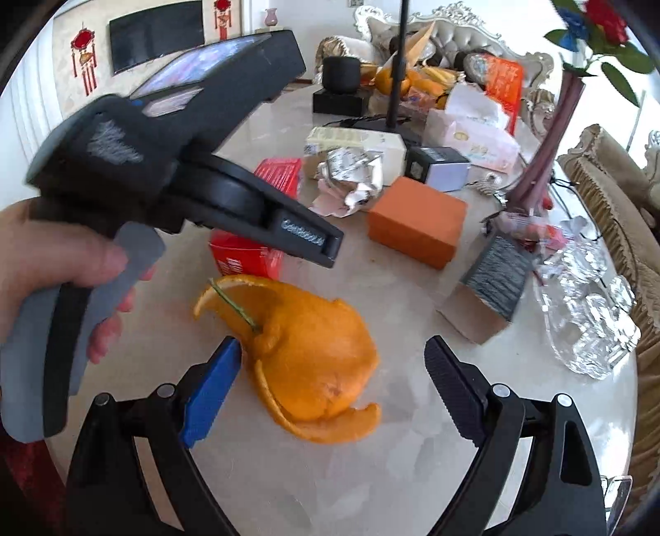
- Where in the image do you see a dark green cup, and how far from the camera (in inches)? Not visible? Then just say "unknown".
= unknown
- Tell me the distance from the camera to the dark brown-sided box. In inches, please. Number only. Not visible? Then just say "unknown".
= 5.0
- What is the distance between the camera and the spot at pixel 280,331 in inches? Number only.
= 4.0
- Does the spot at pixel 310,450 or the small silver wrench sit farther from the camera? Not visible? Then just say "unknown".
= unknown
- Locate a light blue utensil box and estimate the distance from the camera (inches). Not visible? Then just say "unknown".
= unknown
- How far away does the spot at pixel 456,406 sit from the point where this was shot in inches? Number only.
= 3.0
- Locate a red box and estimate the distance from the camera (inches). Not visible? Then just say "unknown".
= 248,256, 5.0 in
